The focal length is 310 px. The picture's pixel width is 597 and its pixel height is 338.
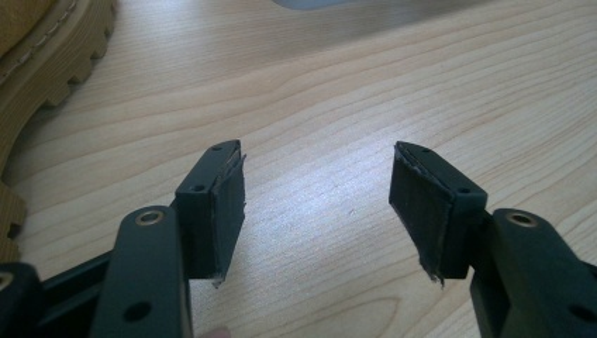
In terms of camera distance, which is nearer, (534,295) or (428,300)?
(534,295)

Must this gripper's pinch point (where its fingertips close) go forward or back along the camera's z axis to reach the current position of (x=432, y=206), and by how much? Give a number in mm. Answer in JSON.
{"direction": "back", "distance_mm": 28}

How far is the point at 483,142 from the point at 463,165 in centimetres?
2.4

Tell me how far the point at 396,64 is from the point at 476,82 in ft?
0.187

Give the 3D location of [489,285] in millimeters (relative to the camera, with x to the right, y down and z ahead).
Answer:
(44, 27, 70)

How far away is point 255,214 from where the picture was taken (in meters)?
0.137

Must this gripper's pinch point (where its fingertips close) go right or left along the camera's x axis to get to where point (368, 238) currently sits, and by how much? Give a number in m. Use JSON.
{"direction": "right", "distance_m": 0.022}

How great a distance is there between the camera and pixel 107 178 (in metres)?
0.134

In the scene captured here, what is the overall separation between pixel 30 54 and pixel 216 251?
114 millimetres

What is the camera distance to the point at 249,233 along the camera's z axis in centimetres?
13.3

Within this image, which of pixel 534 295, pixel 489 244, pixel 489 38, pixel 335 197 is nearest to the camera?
pixel 534 295

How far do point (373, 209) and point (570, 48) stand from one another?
0.776 feet

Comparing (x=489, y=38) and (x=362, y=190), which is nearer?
(x=362, y=190)

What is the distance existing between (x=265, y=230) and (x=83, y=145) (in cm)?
9.2

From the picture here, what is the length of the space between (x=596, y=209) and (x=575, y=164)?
0.029m

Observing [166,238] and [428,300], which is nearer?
[166,238]

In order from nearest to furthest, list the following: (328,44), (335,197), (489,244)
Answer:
(489,244), (335,197), (328,44)

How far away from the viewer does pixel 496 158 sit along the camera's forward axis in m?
0.176

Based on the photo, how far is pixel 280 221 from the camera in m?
0.137

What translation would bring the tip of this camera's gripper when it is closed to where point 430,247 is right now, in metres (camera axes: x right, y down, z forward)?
(0.027, 0.020, -0.025)

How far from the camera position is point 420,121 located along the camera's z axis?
17.9 cm

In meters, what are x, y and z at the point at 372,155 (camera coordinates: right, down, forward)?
(0.039, -0.007, 0.162)

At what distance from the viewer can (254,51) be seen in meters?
0.185

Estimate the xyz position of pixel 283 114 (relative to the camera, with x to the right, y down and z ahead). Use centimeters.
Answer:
(-0.8, -2.9, 16.6)

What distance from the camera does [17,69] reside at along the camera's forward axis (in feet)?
0.381

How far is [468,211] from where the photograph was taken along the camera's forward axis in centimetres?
7.6

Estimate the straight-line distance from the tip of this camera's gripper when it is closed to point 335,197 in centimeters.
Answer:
3.8
